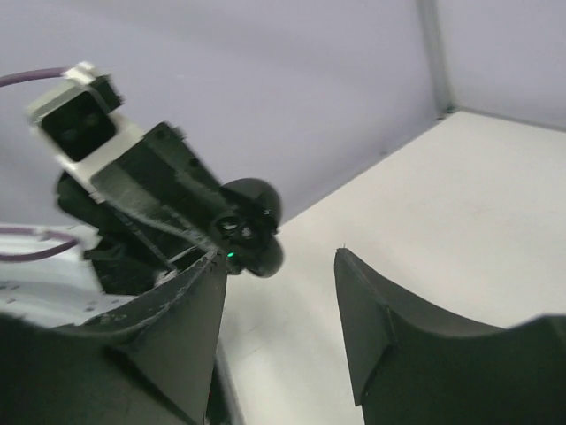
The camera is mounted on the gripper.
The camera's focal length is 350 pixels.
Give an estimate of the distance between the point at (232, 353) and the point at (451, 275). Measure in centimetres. 35.0
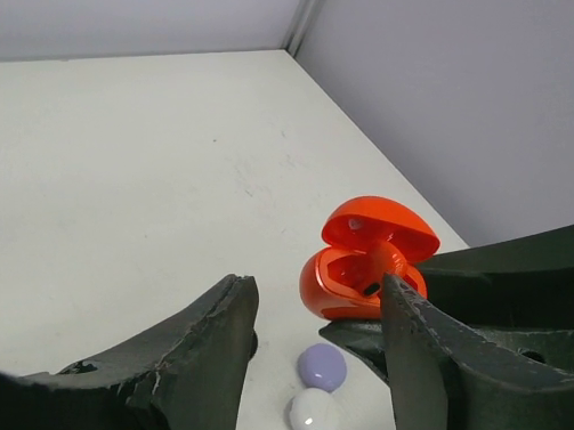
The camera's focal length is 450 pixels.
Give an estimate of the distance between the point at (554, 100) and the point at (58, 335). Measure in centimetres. 64.7
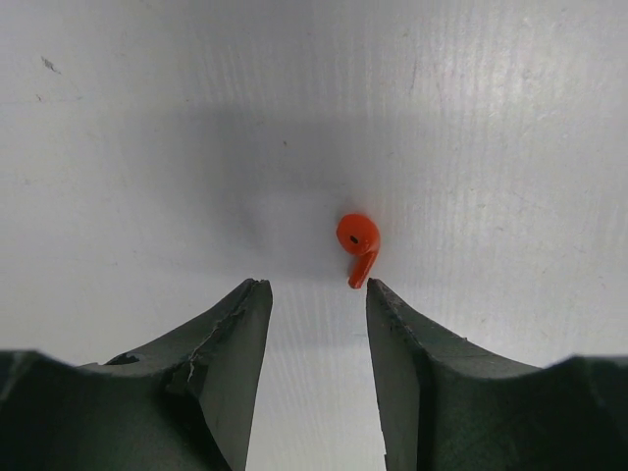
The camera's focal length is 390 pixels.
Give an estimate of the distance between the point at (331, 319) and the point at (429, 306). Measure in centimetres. 4.3
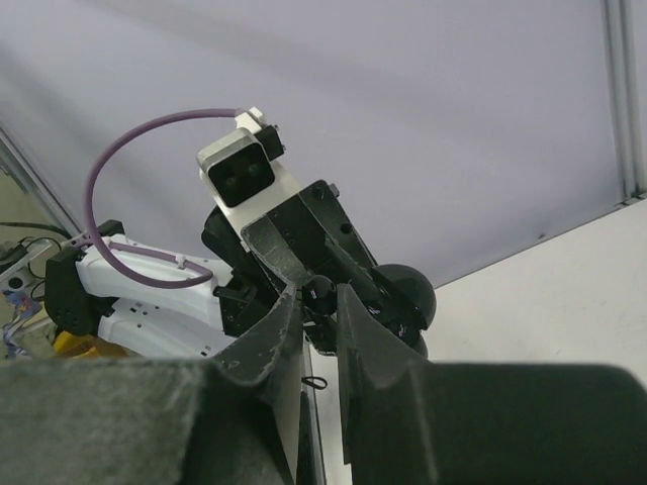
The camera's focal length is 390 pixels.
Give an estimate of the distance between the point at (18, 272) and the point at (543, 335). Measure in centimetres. 83.7
